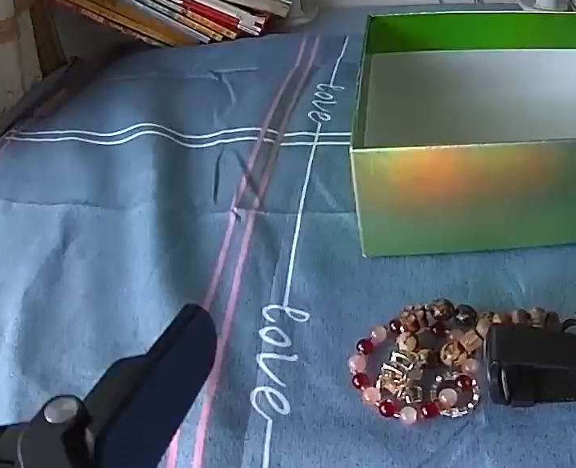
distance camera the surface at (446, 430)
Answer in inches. 7.7 in
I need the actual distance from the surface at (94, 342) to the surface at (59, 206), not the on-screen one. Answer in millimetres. 158 mm
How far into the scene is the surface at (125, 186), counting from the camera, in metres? 0.381 m
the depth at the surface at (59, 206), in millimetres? 383 mm
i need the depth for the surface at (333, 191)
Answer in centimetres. 33.2 cm
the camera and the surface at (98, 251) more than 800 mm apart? No
